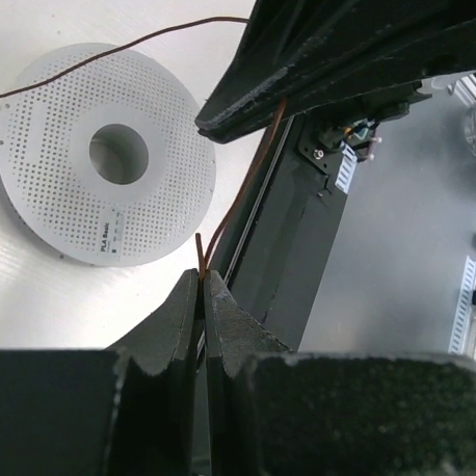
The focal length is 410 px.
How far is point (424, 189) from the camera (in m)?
0.706
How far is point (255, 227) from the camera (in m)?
0.510
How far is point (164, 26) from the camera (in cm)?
46.5
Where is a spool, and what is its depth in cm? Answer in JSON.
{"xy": [106, 166], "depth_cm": 38.6}
